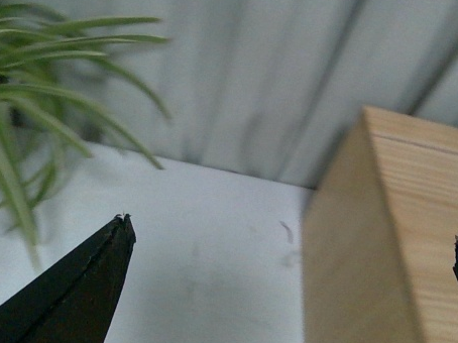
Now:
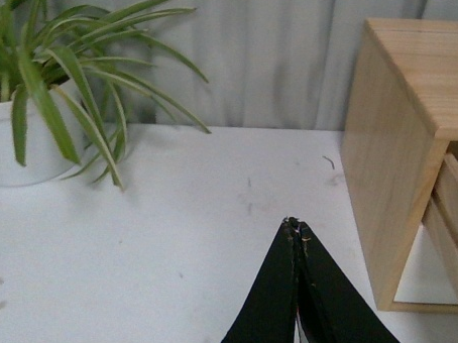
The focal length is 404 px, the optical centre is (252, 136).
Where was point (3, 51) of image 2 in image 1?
out of view
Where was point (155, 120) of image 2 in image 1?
[102, 140]
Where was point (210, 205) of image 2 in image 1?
[146, 278]
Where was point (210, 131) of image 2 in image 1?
[162, 167]
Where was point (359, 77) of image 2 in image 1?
[342, 169]
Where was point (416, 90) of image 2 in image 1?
[413, 278]
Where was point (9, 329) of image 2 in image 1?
out of view
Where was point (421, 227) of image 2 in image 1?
out of view
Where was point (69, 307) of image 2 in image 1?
out of view
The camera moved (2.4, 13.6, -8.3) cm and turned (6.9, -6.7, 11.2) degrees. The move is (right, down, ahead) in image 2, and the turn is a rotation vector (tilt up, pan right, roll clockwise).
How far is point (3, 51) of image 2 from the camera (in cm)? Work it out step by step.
Match in image 1: out of view, so can't triangulate
Depth by eye ≈ 46.8 cm
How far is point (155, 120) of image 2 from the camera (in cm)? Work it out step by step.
Match in image 1: (102, 140)
Lens distortion: small
Without the rotation = (102, 140) rotated by (-6.9, 6.7, -11.2) degrees = (160, 212)
Shift in y = 212 - 120 = 92 px
Pixels from centre = 212 - 136 = 76 px
Depth = (focal length · move down - pixels from centre · move ahead) / shift = (404 · 13.6 - 76 · (-8.3)) / 92 = (5494.4 - (-630.8)) / 92 = 6125.2 / 92 = 66.6 cm
